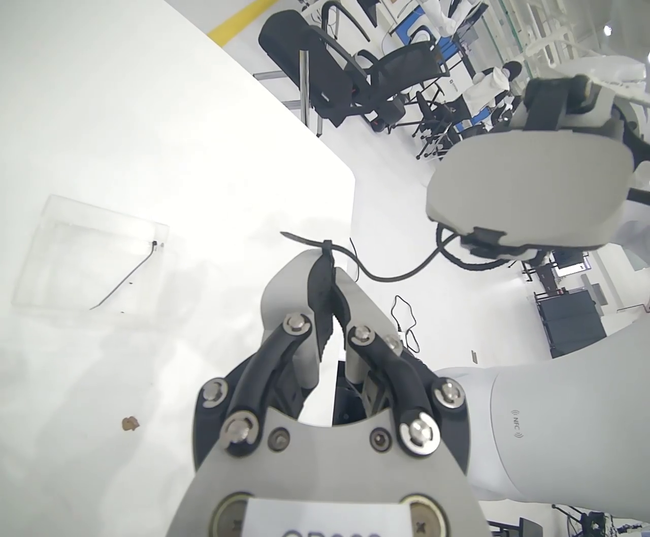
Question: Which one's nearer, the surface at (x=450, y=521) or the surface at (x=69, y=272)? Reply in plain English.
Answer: The surface at (x=450, y=521) is nearer the lens.

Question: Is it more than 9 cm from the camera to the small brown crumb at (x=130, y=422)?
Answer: Yes.

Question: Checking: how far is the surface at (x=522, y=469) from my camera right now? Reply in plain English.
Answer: I'd estimate 31.3 cm.

